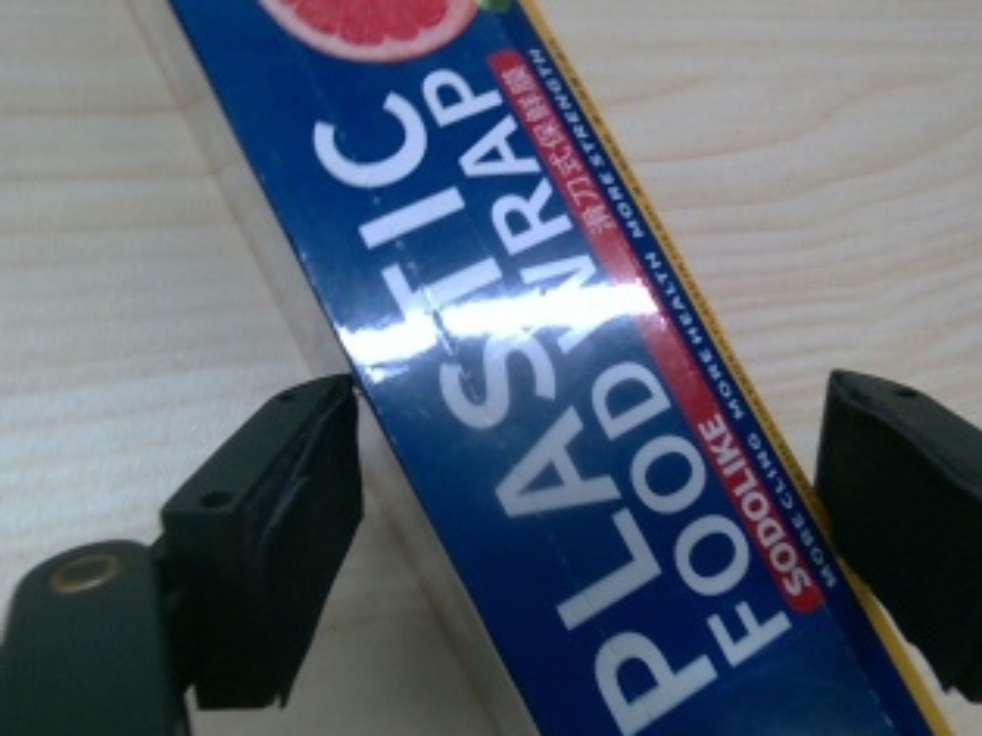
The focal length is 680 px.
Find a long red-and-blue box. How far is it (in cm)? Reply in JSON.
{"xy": [687, 631], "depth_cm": 8.4}
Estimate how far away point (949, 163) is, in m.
0.20
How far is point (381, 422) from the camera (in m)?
0.08
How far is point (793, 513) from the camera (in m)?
0.09
